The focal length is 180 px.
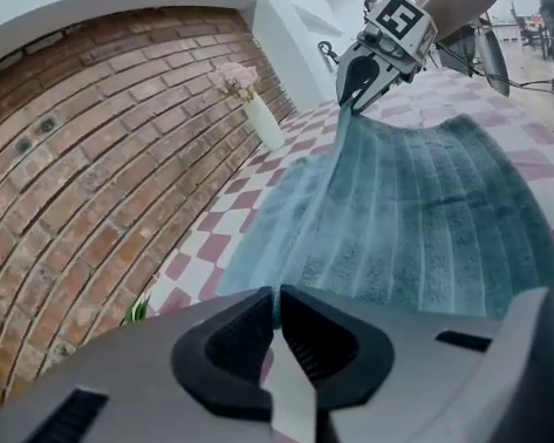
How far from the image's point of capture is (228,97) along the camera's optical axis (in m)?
0.582

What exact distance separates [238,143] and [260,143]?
13.0cm

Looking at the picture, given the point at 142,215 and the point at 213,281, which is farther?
the point at 142,215

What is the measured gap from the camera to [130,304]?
345 millimetres

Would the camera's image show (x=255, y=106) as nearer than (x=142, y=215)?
No

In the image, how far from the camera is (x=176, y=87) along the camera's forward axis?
417 mm

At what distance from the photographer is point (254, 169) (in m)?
0.535

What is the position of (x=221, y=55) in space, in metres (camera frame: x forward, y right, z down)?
(0.538, -0.235, -0.698)

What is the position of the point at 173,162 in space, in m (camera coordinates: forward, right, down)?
(0.439, -0.294, -0.162)

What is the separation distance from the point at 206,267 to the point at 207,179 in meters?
0.316

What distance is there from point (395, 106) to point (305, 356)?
1.834 ft

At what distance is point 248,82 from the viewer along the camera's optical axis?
356 mm

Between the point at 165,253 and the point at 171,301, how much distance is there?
17.2cm

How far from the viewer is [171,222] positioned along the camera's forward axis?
44.0 centimetres

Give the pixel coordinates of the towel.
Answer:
[422, 210]

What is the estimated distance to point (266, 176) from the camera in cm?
45.4

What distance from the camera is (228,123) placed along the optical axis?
23.20 inches

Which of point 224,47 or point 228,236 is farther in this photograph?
point 224,47
